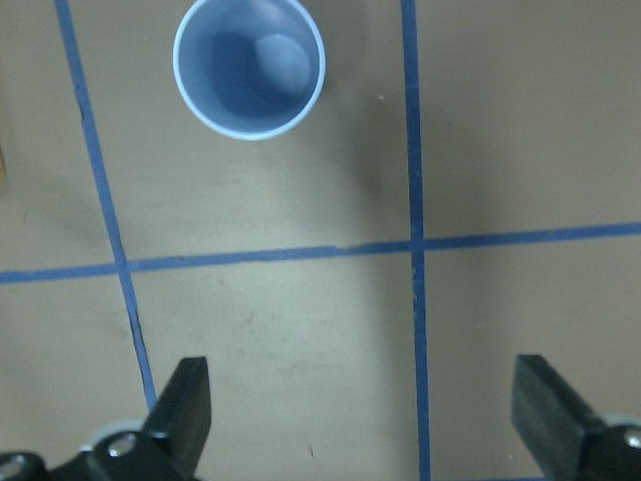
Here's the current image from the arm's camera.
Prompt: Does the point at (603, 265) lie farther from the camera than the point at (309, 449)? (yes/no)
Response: No.

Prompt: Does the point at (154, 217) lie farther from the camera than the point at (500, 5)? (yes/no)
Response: Yes.

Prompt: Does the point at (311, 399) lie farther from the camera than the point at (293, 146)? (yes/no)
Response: Yes.

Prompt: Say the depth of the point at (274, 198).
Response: Maybe 0.389 m.

